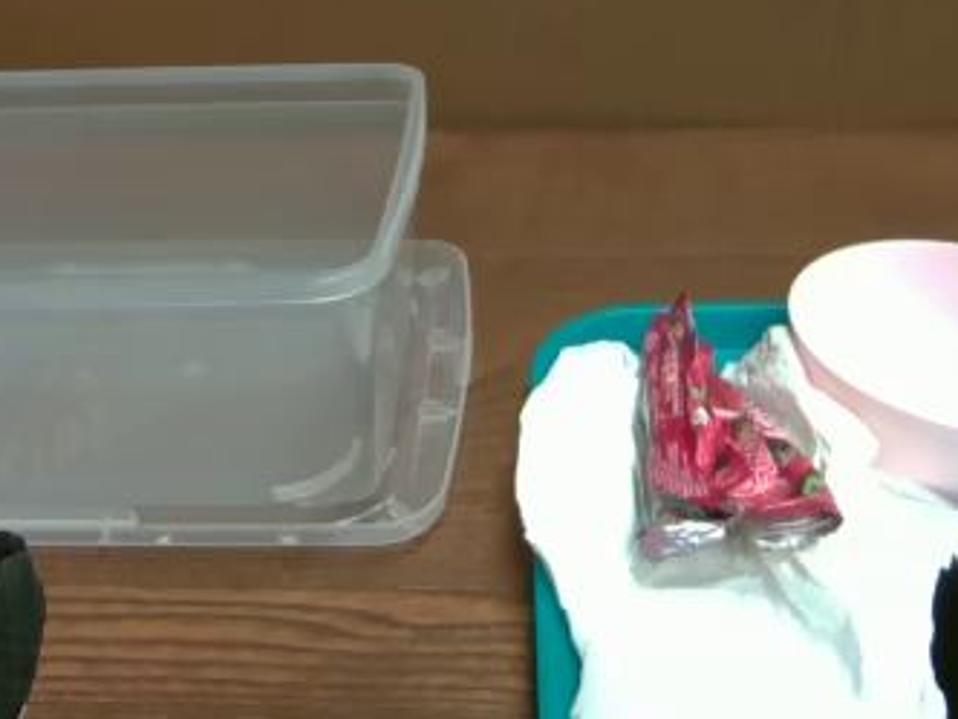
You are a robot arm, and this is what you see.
Does dragging the red snack wrapper @ 731,480 rightward take it away from the middle of the image? Answer: Yes
Swiping the red snack wrapper @ 731,480 toward the gripper: right or left, from the camera's view? Answer: Left
Would the white napkin @ 731,680 be on the left or right hand side of a person looking over the camera's shoulder? Answer: Right
